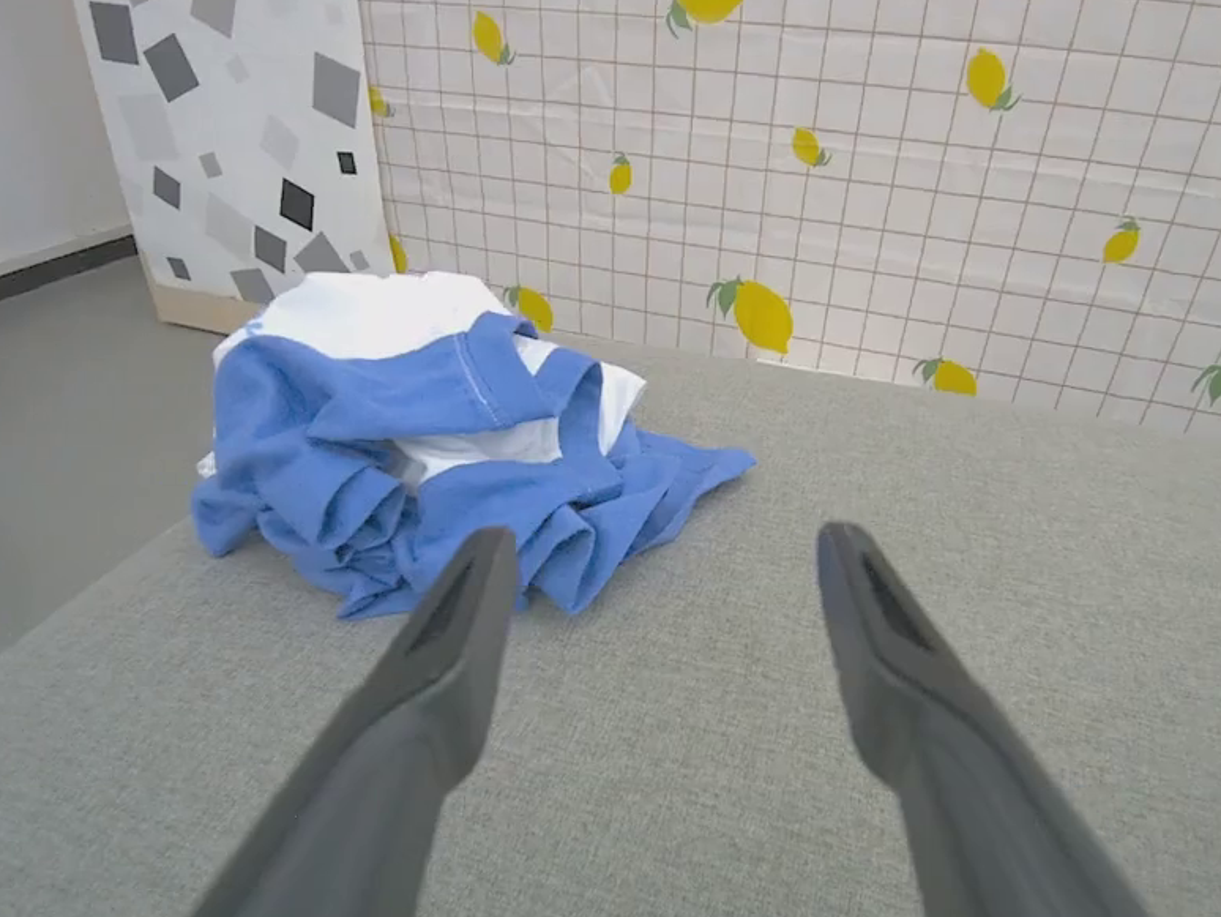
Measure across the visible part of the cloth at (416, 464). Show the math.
Actual span ≈ 23.1 cm
Opposite edges: (217, 469), (752, 457)
Apparent span = √((752 − 217)² + (469 − 457)²) = 535 px
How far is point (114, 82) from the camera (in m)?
1.144
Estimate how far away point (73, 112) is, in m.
1.491
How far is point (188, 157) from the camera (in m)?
1.178
